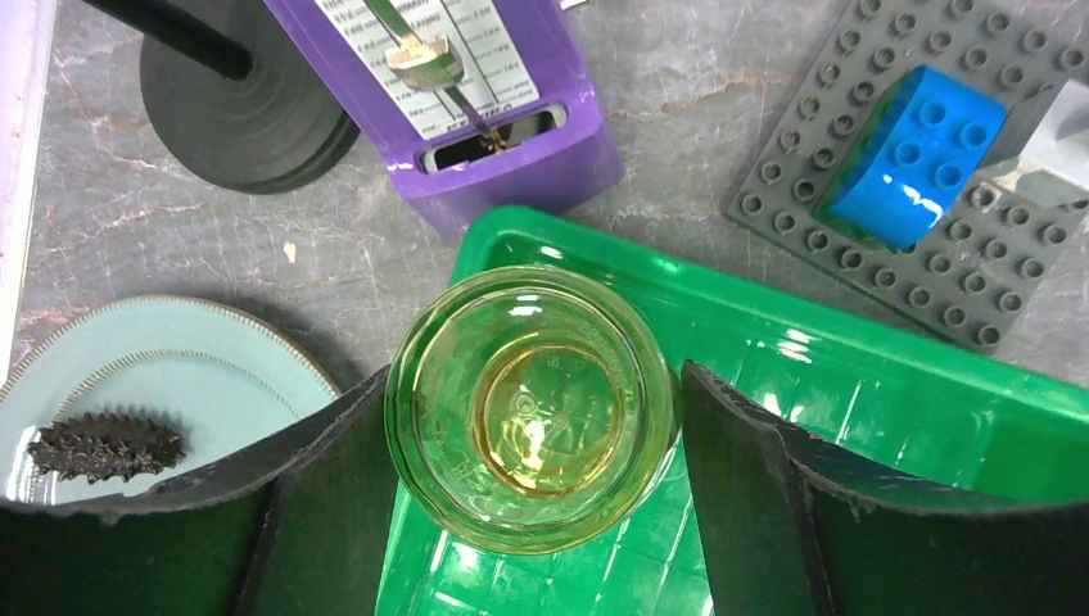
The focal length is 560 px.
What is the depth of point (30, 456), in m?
0.281
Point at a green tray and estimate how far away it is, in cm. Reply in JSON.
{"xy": [977, 424], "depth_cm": 24.0}
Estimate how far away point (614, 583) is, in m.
0.262
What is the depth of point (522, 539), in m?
0.121
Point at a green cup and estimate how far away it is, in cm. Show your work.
Pixel: (531, 416)
Endpoints: (463, 280), (591, 536)
Span in pixels = √((591 − 463)² + (536 − 280)²) = 286 px
Actual span ≈ 6.5 cm
Depth = focal length × actual span ÷ span in pixels = 560 × 6.5 ÷ 286 = 12.7 cm
